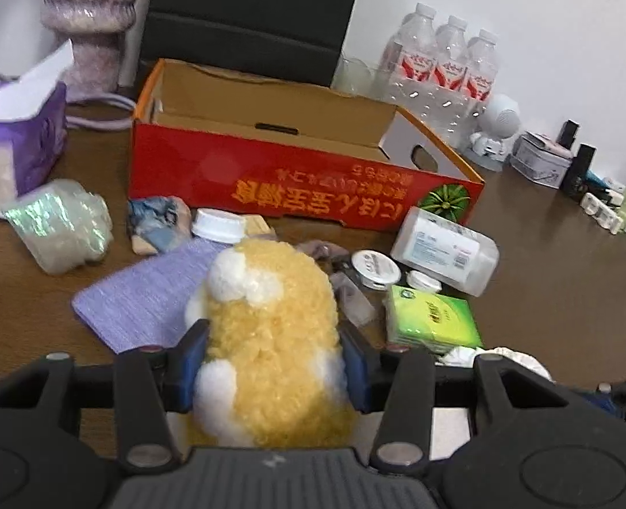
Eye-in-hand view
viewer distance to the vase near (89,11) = 405 millimeters
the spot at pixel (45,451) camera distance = 53 millimeters
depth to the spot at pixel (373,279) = 328 millimeters
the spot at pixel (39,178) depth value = 296 millimeters
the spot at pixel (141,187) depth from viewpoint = 322 millimeters
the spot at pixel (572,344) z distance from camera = 346 millimeters
